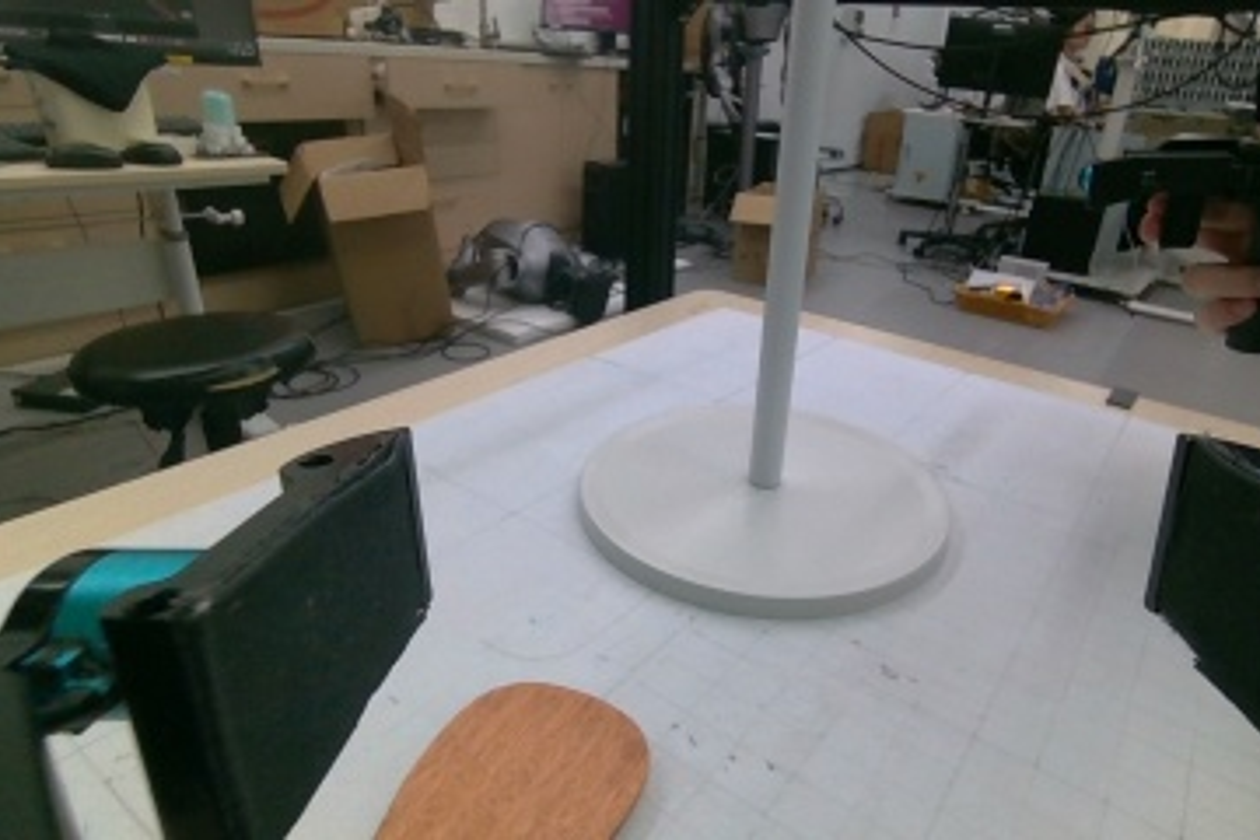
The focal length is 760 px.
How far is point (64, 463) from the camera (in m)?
1.596
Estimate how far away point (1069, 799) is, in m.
0.267
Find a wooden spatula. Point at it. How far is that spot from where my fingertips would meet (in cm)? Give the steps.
Where the fingertips would meet: at (779, 462), depth ≈ 11.2 cm
Wooden spatula: at (533, 768), depth ≈ 25.6 cm
Forward = object depth − fingertip depth = 25.6 − 11.2 = 14.4 cm
Right of the fingertips ≈ -7.0 cm
Down from the fingertips ≈ 11.3 cm
Total distance = √(forward² + right² + down²) = √(14.4² + (-7.0)² + 11.3²) = 19.6 cm
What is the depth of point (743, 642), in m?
0.330
